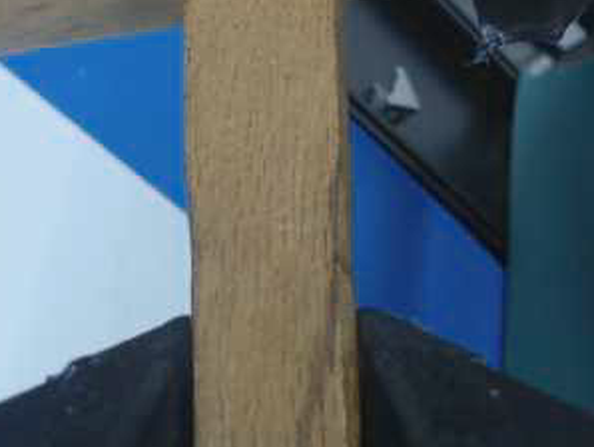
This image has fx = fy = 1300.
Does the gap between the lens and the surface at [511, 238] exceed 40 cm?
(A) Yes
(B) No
A
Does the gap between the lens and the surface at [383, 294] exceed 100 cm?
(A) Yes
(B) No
B
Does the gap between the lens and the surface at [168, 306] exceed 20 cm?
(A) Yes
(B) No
A
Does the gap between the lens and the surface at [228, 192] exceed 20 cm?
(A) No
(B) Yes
A
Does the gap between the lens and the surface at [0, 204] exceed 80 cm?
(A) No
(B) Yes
A
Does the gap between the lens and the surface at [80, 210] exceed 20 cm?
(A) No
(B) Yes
B
